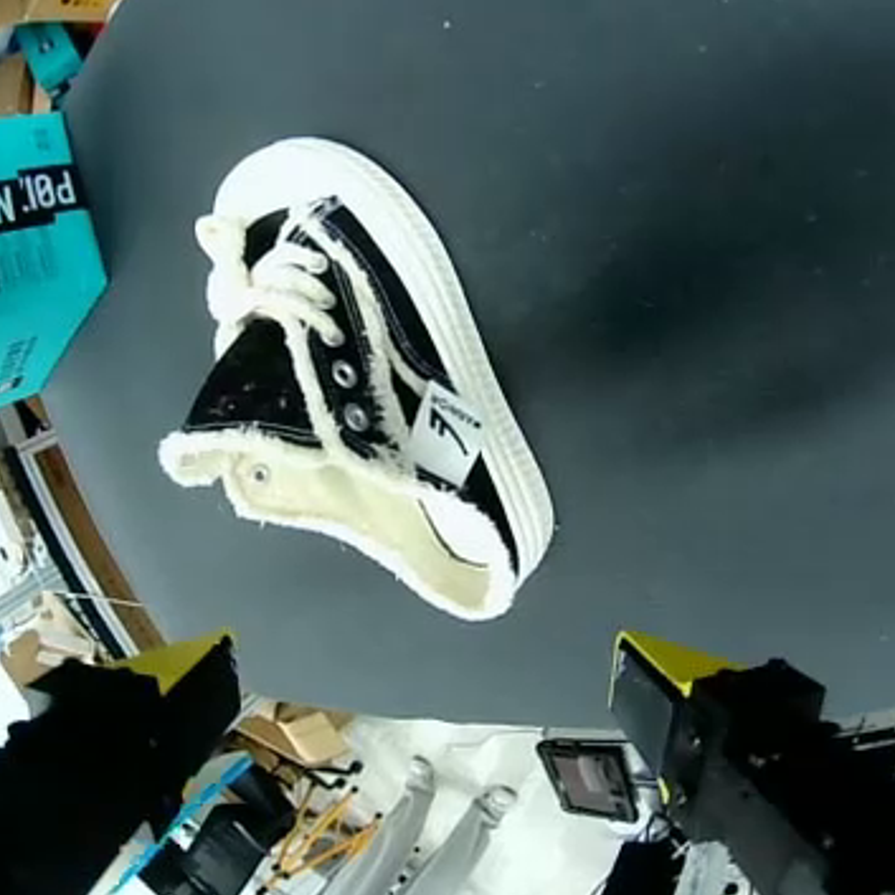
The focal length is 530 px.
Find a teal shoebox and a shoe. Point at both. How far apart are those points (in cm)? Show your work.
Teal shoebox: at (13, 272), depth: about 34.6 cm
Shoe: at (351, 422), depth: about 19.6 cm
Gap in the image plane: about 35.0 cm
Depth gap = 34.6 - 19.6 = 15.0 cm
Distance = sqrt(gap in the image plane^2 + depth gap^2) = sqrt(35.0^2 + 15.0^2) = 38.1 cm
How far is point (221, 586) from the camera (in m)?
0.50
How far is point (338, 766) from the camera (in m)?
2.25
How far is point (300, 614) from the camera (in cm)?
43.8
